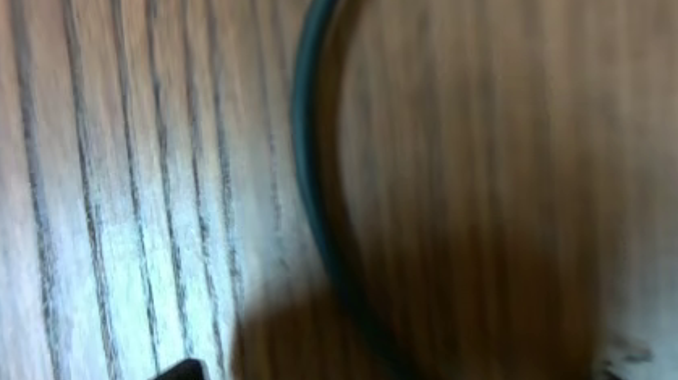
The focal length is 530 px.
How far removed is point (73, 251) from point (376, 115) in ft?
0.21

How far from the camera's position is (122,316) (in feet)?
0.36

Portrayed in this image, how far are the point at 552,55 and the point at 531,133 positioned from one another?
1.4cm

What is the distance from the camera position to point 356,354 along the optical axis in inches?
3.97

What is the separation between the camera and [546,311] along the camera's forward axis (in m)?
0.09

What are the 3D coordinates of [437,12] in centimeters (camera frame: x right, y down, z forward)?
(1.7, -3.0, 8.9)

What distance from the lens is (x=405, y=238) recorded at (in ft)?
0.31

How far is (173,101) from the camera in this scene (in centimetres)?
10.1

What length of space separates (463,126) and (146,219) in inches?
2.45

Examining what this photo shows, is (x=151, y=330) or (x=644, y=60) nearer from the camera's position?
(x=644, y=60)

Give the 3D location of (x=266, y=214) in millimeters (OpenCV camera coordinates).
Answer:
(-13, 5, 100)

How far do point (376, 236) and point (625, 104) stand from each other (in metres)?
0.05

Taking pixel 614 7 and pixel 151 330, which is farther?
pixel 151 330

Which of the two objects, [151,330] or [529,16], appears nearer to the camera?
[529,16]

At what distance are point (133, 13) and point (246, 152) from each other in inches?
1.26

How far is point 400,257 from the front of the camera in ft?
0.32

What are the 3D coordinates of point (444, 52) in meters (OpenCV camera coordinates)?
(0.018, -0.024, 0.090)

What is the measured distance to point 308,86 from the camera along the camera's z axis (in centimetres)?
9.5

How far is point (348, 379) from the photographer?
0.334 ft

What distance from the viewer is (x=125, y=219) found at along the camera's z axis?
106 mm

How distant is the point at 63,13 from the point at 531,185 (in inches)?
3.55
